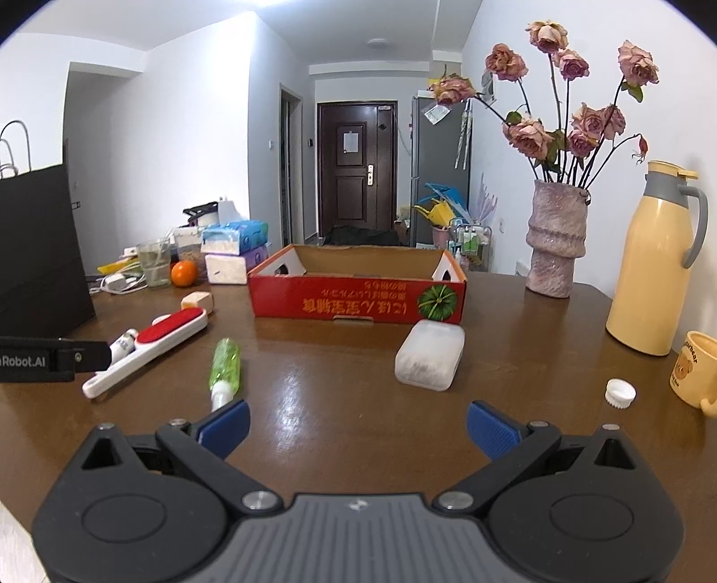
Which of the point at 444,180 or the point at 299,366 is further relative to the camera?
the point at 444,180

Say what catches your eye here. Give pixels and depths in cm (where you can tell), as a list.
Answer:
- white screw cap (621, 393): 29.3 cm
- frosted plastic case (430, 357): 34.7 cm
- yellow thermos (654, 269)
- yellow mug (695, 368)

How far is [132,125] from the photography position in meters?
2.465

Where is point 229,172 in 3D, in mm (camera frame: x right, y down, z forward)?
(-1184, -1370, 2633)

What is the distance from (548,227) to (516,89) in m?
1.403

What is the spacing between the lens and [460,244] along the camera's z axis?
2077 millimetres

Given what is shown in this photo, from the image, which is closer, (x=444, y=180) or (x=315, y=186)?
(x=444, y=180)

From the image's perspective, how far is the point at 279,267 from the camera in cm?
60.2

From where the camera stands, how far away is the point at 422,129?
2712 mm

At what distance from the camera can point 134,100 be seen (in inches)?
92.24

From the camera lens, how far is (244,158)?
2.572 m

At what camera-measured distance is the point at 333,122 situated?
4.264m

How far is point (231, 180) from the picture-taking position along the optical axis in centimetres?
266.5

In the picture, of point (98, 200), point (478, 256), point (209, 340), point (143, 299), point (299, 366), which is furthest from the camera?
point (98, 200)

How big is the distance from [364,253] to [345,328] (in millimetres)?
253

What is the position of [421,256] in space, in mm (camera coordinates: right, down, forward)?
(126, -139, 671)

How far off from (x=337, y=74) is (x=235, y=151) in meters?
2.571

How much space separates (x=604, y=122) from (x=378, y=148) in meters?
4.558
